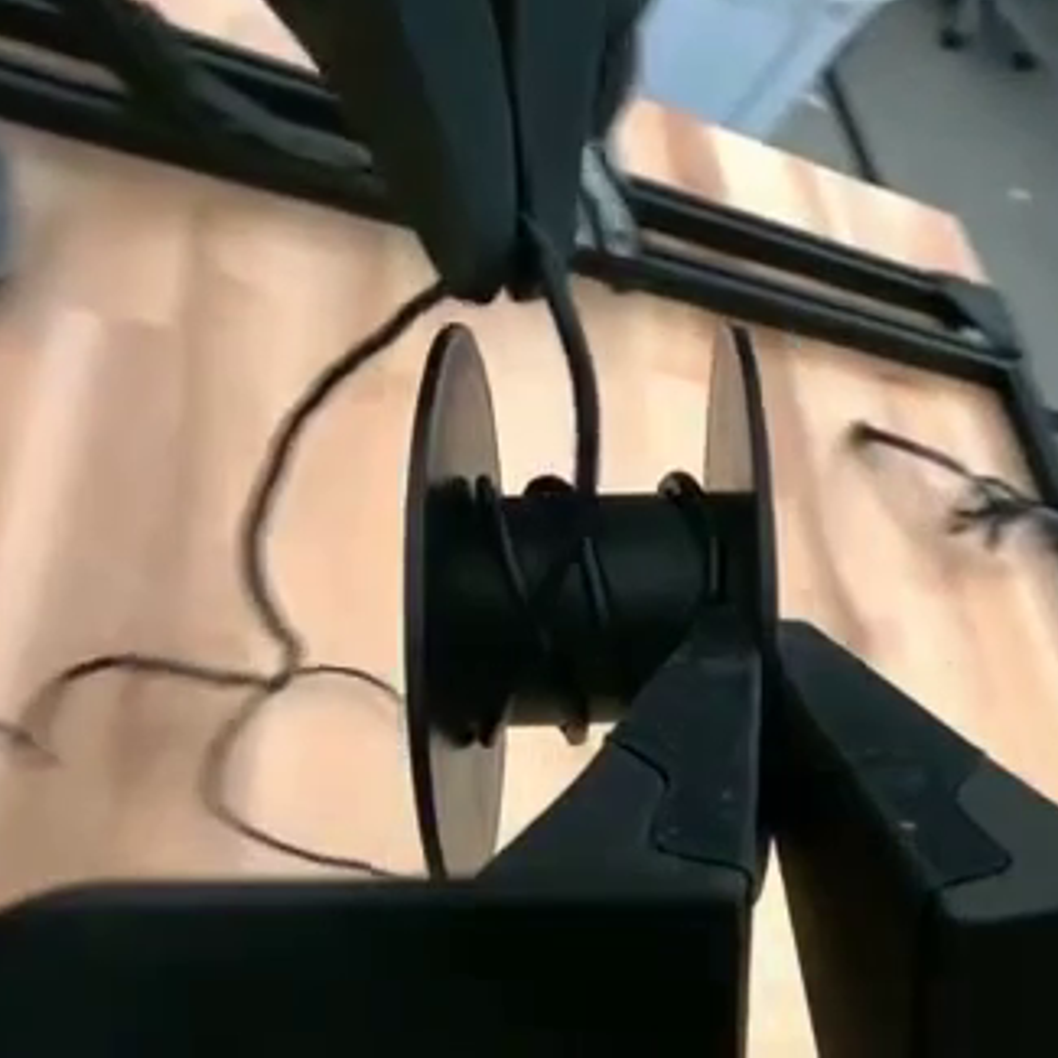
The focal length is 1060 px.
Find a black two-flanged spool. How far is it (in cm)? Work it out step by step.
Pixel: (568, 584)
Endpoints: (408, 600), (773, 600)
Span in pixels = 773 - 408 = 365 px
Actual span ≈ 3.9 cm
Depth = focal length × actual span / span in pixels = 1060 × 3.9 / 365 = 11.3 cm
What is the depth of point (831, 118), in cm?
260.4
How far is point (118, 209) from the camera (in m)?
0.439
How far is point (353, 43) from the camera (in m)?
0.097
